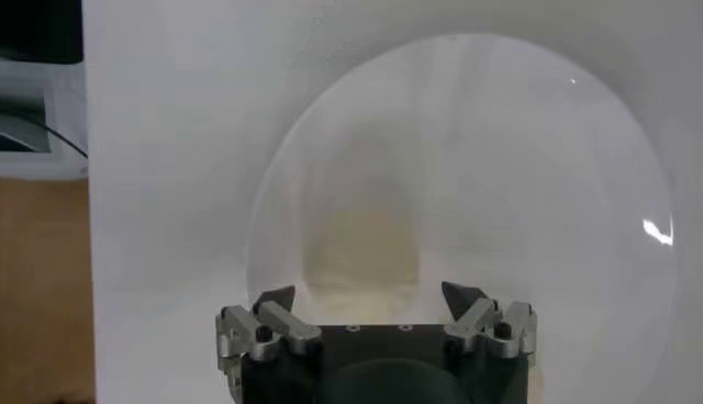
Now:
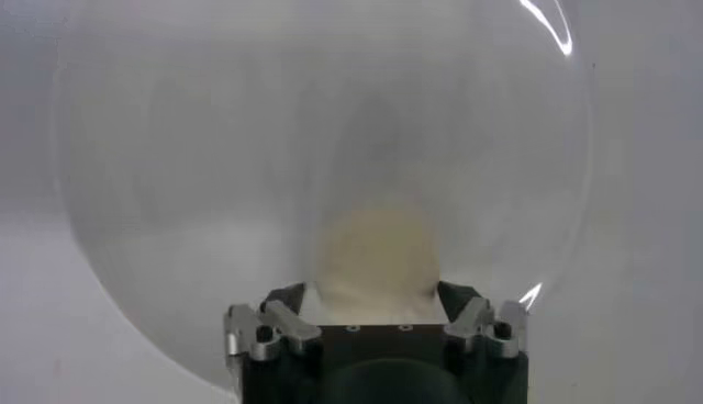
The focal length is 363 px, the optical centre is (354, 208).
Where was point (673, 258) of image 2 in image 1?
out of view
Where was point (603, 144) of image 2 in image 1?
[687, 252]
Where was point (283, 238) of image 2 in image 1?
hidden
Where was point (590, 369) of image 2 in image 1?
out of view
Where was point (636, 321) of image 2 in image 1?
out of view
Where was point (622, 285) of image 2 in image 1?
out of view
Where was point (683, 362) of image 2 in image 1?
out of view
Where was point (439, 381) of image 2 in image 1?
on the gripper
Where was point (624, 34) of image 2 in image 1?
out of view
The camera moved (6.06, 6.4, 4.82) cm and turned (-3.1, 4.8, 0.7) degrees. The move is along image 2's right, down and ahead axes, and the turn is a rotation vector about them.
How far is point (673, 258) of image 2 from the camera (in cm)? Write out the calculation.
Match in image 1: out of view, so can't triangulate
Depth: about 29.1 cm
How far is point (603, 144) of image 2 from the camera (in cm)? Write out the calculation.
Match in image 1: (687, 252)
Lens distortion: small
With the camera's turn undone = (687, 252) rotated by (3.1, -4.8, -0.7) degrees = (634, 226)
Disparity in y = 226 - 144 = 82 px
Pixels from centre = 226 - 208 = 18 px
Depth = (focal length * move down - pixels from centre * move ahead) / disparity = (363 * 6.4 - 18 * 4.82) / 82 = (2323.2 - 86.76) / 82 = 2236.44 / 82 = 27.3 cm
